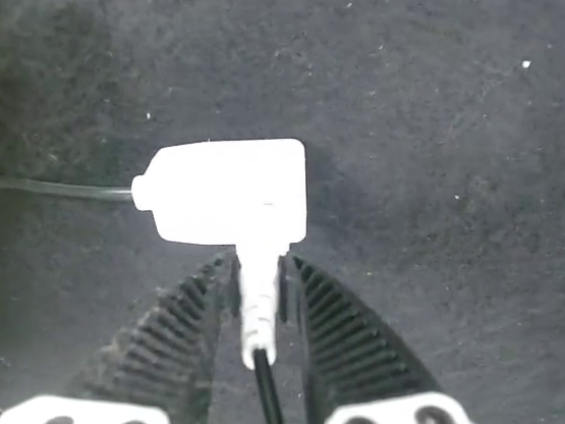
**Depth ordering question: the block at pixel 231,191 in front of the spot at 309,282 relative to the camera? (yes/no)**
No.

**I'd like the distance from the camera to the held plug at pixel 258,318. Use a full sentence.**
The held plug at pixel 258,318 has a depth from the camera of 11.8 centimeters.

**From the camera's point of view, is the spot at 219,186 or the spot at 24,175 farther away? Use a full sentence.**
Depth comparison of the spot at 24,175 and the spot at 219,186: the farther is the spot at 24,175.

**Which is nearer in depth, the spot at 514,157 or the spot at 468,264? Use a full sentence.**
Looking at the spot at 514,157 and the spot at 468,264, what sits nearer the lens is the spot at 514,157.

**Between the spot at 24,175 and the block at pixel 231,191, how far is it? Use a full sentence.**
As the crow flies, the block at pixel 231,191 to the spot at 24,175 is 7.8 centimeters.

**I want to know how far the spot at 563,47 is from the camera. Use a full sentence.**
The scene depth at the spot at 563,47 is 12.2 centimeters.

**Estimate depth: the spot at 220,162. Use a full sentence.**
The estimated depth of the spot at 220,162 from the camera is 13.8 centimeters.

